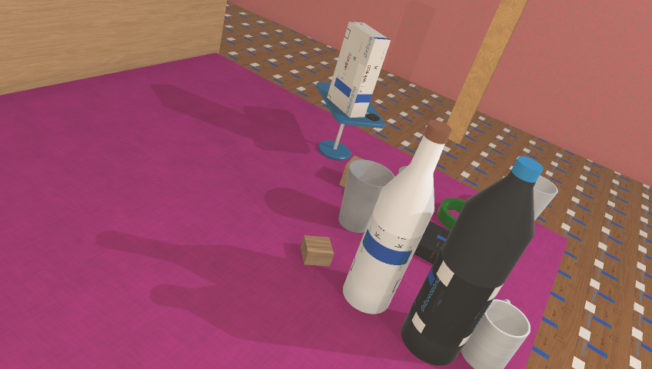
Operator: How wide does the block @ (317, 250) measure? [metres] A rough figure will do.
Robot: Edge to edge, the block @ (317, 250) spans 0.05 m.
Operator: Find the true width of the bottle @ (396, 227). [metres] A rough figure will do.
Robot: The width of the bottle @ (396, 227) is 0.07 m.
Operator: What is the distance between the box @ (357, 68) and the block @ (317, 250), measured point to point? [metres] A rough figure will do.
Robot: A string stretched from the box @ (357, 68) to the block @ (317, 250) would measure 0.38 m.
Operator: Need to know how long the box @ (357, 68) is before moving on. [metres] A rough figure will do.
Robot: The length of the box @ (357, 68) is about 0.17 m.
